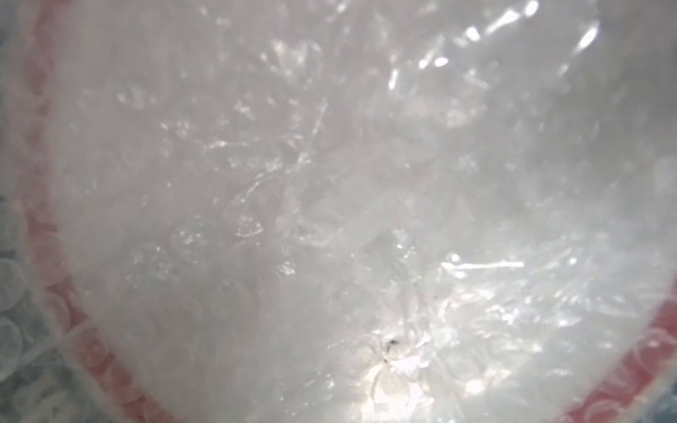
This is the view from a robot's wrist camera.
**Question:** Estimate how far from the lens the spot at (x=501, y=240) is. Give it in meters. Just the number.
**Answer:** 0.106

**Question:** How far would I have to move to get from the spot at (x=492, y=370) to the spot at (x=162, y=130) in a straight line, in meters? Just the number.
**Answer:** 0.089

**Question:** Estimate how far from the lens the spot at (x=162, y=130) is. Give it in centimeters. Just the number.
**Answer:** 9.0

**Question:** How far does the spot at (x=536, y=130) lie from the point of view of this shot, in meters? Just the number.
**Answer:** 0.104

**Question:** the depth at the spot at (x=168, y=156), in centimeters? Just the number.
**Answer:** 9.1

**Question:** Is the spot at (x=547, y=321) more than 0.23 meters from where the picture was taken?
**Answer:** No

